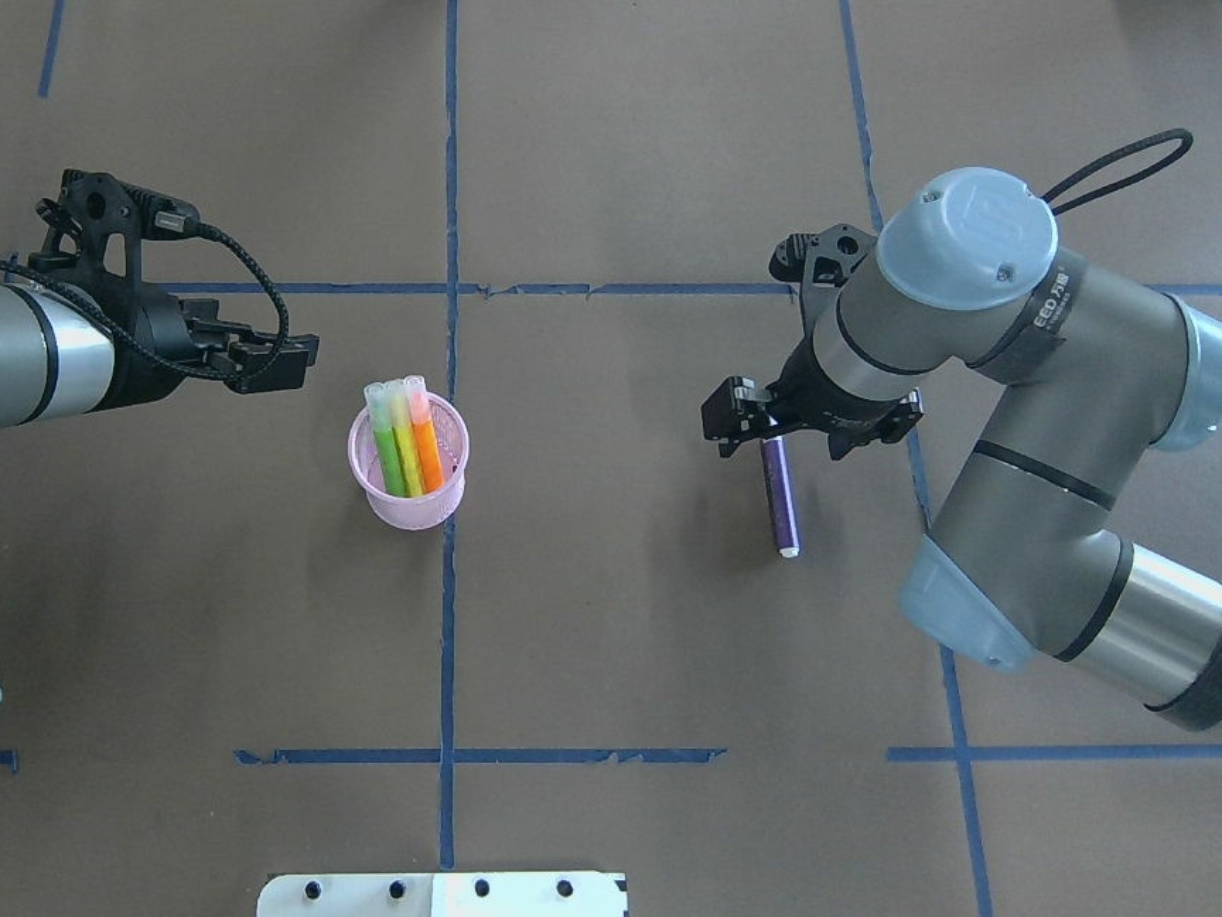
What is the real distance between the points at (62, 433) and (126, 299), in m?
0.350
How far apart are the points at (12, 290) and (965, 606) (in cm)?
52.9
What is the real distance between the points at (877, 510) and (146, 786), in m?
0.622
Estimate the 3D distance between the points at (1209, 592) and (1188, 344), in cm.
12.7
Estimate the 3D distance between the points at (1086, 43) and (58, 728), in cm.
114.7
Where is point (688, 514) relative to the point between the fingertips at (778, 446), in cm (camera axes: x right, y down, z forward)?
-6.9, 5.7, 2.2
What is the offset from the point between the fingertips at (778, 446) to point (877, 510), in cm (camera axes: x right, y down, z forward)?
9.0, 5.4, 2.5
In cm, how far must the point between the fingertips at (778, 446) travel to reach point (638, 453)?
11.5
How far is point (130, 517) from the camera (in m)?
0.822
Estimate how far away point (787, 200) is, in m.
0.936
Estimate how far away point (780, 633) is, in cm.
79.2
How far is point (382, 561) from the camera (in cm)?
81.2
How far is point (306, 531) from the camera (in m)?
0.818
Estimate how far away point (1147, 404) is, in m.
0.513
